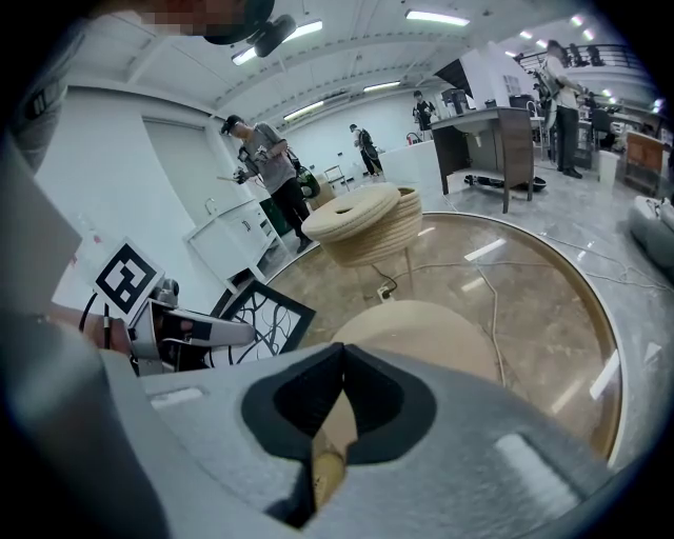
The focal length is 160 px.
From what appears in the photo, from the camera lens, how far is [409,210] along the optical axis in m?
0.246

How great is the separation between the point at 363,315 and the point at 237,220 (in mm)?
1638

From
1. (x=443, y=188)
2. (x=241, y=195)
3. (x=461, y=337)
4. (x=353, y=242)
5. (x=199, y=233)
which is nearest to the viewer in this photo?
(x=353, y=242)

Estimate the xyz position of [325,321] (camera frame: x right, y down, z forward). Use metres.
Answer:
(-0.049, 0.189, 0.515)

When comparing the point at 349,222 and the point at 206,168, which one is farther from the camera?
the point at 206,168

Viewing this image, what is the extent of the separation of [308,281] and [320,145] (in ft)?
17.170

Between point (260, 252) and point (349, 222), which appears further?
point (260, 252)

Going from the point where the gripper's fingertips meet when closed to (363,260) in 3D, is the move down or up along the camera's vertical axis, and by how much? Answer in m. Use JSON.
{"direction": "up", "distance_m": 0.061}

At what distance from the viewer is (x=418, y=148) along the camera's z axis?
77.66 inches

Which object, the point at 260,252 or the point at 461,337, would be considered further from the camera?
the point at 260,252

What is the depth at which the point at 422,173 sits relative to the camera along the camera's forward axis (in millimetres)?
2163

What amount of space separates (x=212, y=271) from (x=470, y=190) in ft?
9.774

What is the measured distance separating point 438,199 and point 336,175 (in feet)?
9.168

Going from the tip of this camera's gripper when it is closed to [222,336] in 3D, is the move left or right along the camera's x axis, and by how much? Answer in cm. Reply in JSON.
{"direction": "left", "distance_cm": 12.1}

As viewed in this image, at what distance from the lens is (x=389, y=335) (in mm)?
418

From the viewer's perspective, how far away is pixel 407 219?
252 mm

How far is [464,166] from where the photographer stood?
1353mm

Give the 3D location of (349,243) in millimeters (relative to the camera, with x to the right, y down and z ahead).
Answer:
(14, -35, 259)

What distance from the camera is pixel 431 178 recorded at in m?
2.186

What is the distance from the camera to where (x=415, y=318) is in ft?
1.350

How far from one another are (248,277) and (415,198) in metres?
2.088

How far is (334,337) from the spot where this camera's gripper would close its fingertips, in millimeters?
417

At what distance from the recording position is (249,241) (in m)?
1.576

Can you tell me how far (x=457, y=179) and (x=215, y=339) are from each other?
270.4cm

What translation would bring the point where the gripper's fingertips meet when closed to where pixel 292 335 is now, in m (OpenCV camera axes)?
(-0.062, 0.048, 0.107)

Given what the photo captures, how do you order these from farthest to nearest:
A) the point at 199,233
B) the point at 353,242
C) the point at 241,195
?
the point at 241,195, the point at 199,233, the point at 353,242

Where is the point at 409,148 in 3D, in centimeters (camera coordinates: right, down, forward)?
(105.4, -178.7, 202.9)
